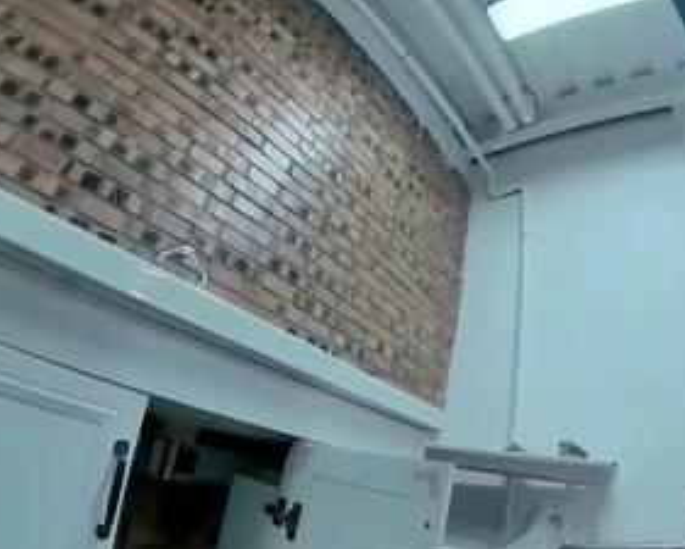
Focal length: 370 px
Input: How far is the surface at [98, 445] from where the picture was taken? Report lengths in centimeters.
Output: It's 37.0 centimeters away.
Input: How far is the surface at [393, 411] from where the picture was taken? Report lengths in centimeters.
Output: That's 70.6 centimeters.
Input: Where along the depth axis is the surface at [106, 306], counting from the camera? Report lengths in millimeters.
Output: It's roughly 422 millimeters from the lens.
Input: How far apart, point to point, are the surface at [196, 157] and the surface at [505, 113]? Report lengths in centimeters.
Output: roughly 173.6 centimeters
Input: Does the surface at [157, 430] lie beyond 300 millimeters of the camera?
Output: yes
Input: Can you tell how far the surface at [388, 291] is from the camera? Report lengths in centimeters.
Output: Roughly 153.5 centimeters from the viewpoint.
